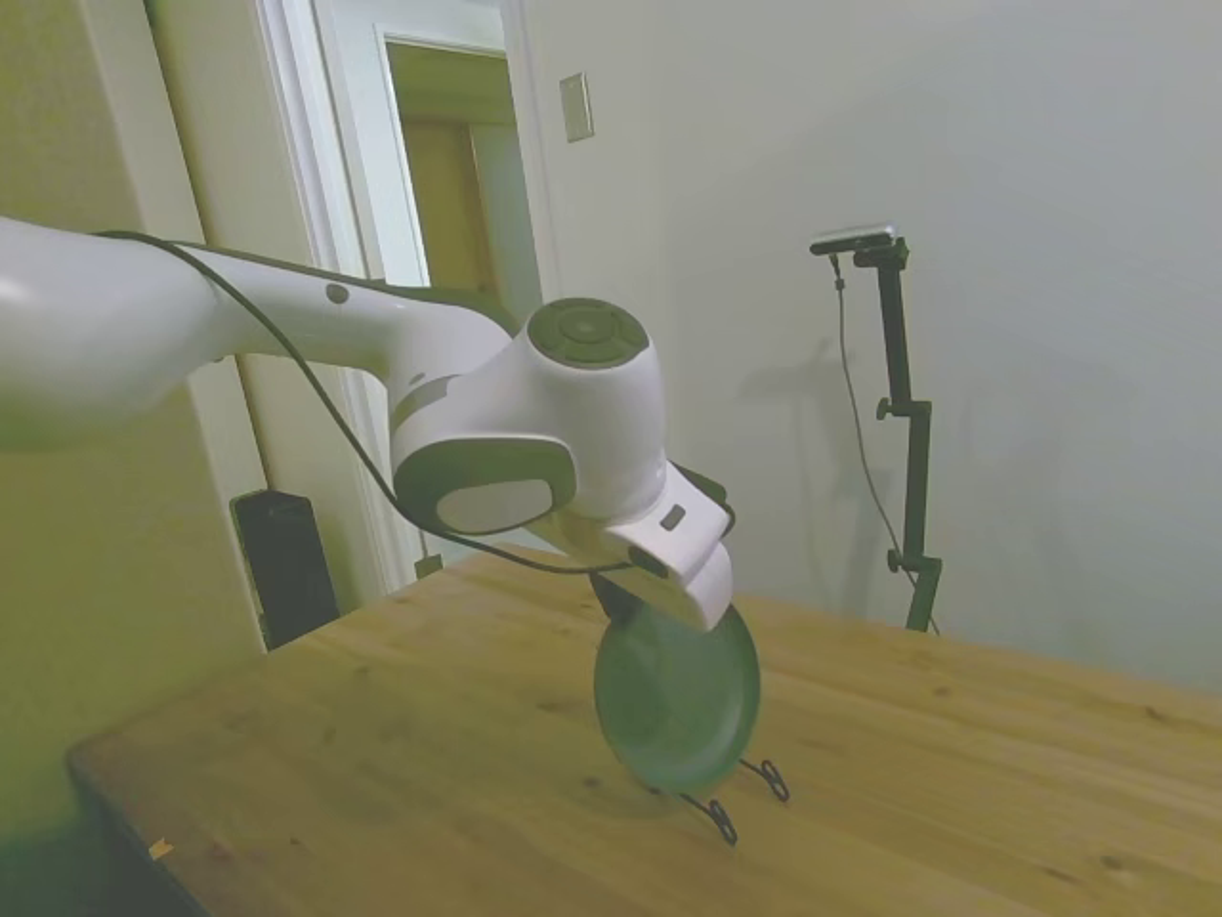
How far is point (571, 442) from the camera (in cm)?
44.8
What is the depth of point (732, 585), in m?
0.567
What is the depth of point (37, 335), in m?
0.326
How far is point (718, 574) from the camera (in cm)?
54.0
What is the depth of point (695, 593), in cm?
52.6
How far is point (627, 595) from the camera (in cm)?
63.2
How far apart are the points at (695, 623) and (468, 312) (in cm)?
28.2
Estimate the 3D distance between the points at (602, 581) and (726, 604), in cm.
12.1
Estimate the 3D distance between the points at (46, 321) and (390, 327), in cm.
20.0
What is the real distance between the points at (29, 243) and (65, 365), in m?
0.059
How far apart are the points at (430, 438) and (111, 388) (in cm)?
15.5
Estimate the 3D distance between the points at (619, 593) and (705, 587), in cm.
12.6
